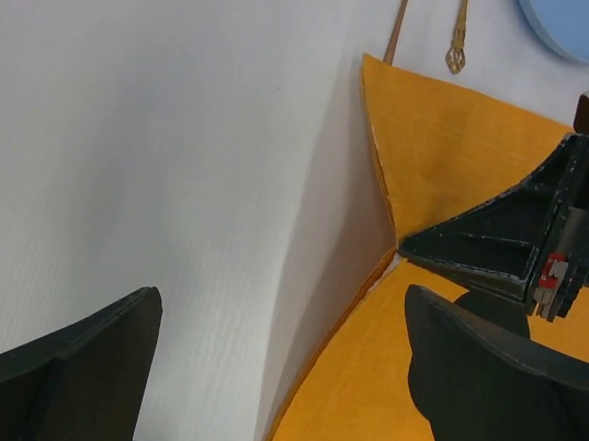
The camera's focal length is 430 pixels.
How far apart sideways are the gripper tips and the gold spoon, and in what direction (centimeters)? Compared with the fingertips, the gold spoon sits off to the side by 15.9 cm right.
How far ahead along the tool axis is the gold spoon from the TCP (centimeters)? In the gripper's forward direction, the gap from the tips to the gold spoon measures 30.5 cm.
